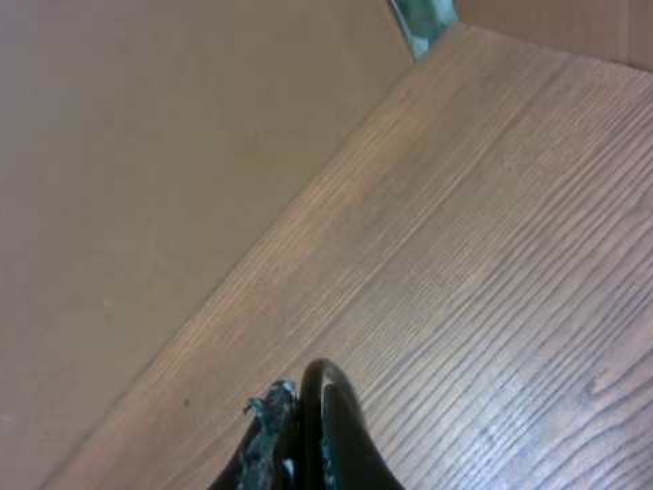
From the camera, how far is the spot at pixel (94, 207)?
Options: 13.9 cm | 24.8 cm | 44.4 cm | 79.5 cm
44.4 cm
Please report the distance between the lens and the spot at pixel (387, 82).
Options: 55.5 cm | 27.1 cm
55.5 cm
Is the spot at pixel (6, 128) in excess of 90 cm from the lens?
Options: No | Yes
No
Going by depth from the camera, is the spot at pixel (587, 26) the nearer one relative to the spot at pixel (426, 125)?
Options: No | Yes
Yes
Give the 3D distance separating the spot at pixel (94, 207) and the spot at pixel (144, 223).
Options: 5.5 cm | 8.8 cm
5.5 cm
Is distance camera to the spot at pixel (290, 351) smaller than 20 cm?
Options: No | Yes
No
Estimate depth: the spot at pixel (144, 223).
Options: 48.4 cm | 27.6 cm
48.4 cm
